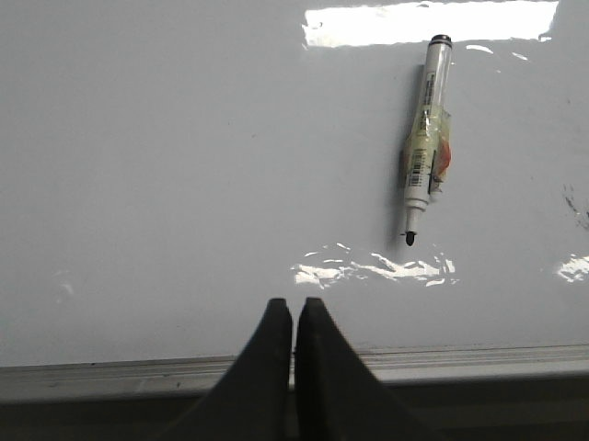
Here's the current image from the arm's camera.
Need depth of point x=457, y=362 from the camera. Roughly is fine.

26cm

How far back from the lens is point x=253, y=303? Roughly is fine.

27cm

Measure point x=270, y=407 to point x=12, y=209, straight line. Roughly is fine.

26cm

